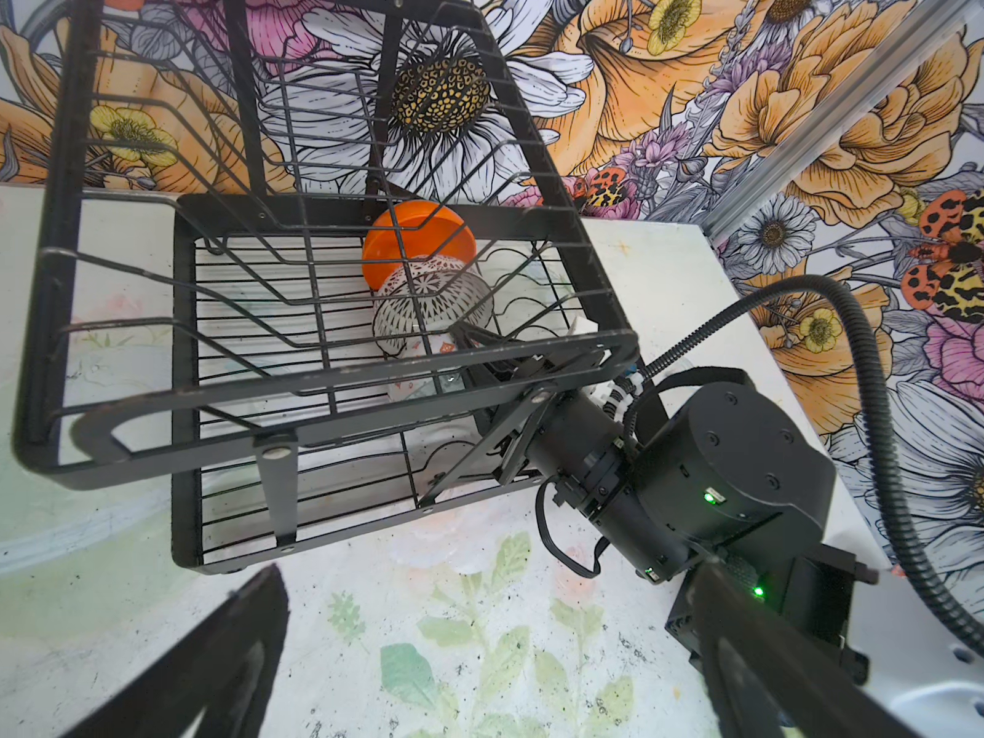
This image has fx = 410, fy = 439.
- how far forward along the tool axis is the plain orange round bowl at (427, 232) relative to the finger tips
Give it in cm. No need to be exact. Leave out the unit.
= 33
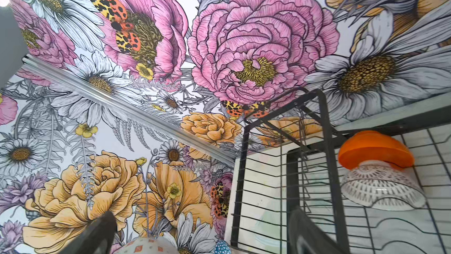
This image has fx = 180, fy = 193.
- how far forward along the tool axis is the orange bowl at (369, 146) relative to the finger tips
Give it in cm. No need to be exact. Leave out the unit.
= 21
